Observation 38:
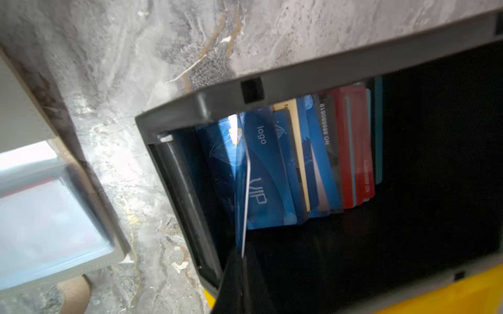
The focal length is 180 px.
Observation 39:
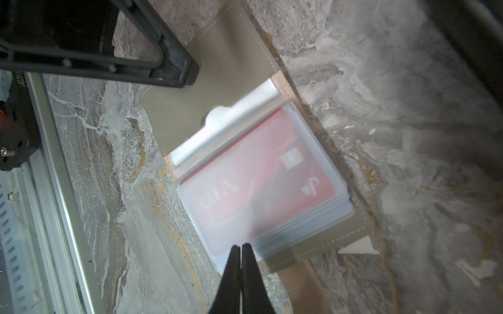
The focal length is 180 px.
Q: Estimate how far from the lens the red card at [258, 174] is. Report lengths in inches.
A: Around 4.2in.
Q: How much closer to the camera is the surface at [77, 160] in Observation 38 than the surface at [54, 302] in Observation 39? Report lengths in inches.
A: 2.4in.
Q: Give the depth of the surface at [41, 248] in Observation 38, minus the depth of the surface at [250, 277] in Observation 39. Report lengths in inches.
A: 2.3in.
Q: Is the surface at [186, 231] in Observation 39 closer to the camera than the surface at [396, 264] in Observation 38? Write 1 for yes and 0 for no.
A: 0
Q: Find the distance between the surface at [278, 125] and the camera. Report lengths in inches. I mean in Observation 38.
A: Around 4.6in.
